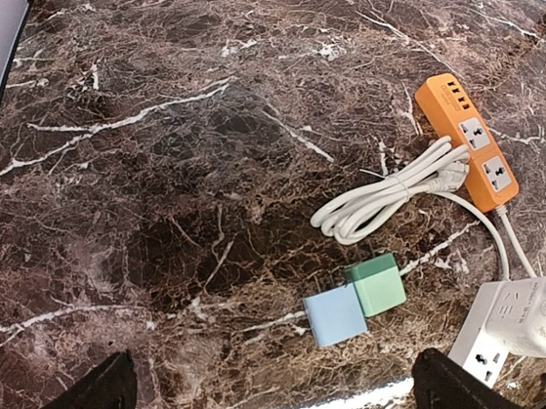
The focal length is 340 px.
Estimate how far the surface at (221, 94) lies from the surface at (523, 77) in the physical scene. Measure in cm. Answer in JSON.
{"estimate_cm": 46.4}
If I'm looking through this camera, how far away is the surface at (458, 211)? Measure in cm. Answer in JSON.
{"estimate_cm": 31.6}
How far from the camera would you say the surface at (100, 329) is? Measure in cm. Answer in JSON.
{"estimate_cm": 24.8}
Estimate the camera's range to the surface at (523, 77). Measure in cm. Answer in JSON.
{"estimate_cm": 40.1}
